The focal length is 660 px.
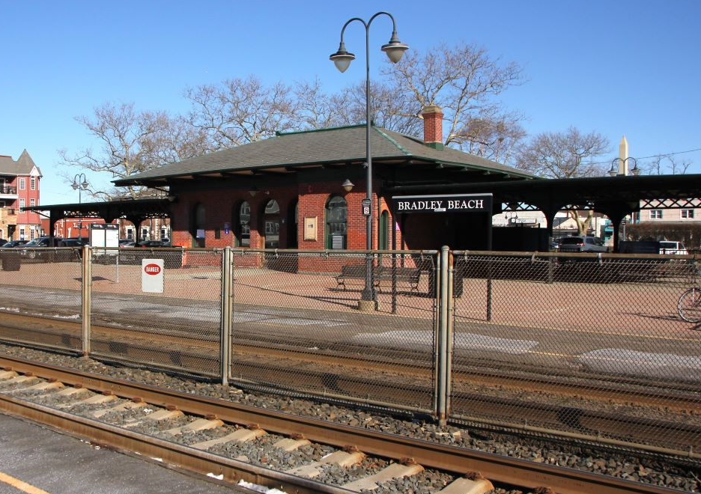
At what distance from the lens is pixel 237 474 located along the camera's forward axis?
5.49m

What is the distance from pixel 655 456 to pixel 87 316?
323 inches

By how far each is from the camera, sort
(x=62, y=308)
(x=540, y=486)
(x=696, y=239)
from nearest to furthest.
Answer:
(x=540, y=486) → (x=62, y=308) → (x=696, y=239)

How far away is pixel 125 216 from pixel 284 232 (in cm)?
1587

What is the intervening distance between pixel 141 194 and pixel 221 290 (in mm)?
56821

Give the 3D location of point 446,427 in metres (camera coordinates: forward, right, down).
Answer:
(6.94, 1.01, 1.89)

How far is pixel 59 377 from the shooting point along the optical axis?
9162mm

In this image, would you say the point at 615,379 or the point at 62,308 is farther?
the point at 62,308

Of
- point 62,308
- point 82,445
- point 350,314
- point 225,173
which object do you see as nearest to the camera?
point 82,445

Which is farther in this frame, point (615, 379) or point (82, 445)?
point (615, 379)

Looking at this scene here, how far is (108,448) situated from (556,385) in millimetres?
5204

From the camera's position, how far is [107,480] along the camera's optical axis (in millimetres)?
5493

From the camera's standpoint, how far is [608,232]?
6696cm

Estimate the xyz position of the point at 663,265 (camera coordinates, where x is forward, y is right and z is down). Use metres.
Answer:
(6.25, 2.94, 0.17)

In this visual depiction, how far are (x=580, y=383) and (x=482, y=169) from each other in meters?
21.7

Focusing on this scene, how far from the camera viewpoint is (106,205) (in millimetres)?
39635

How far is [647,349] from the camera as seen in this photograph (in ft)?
23.2

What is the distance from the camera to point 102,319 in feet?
35.4

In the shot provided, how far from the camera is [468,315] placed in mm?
8143

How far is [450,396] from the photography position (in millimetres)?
6940

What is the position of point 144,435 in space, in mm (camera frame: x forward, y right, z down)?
(6335, -1984, 1810)

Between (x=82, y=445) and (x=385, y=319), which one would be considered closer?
(x=82, y=445)

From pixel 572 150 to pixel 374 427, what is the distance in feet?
241
